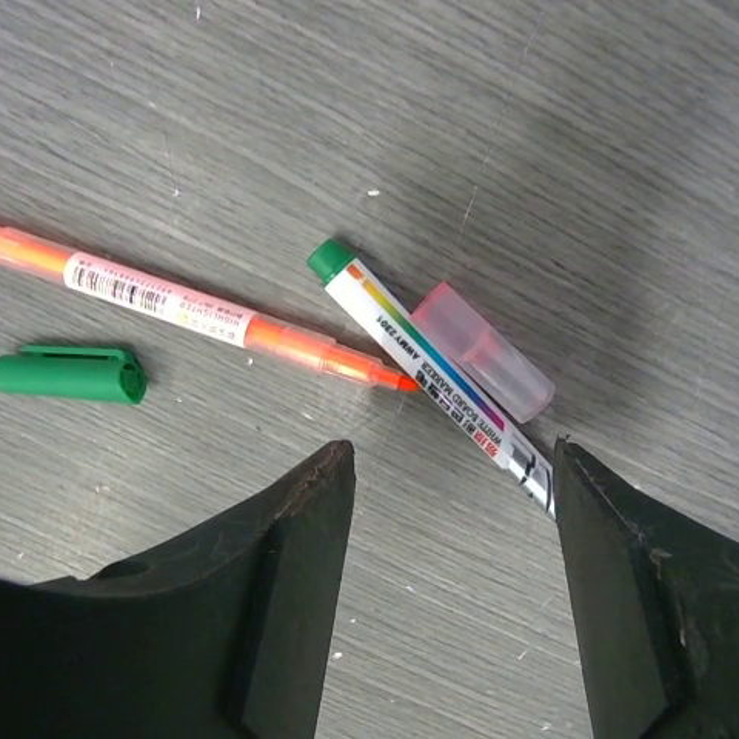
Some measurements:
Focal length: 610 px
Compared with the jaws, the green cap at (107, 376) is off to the left.
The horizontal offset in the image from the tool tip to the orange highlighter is 89 mm to the left.
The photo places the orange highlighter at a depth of 150 mm.
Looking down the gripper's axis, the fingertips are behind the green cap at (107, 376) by 21 mm.
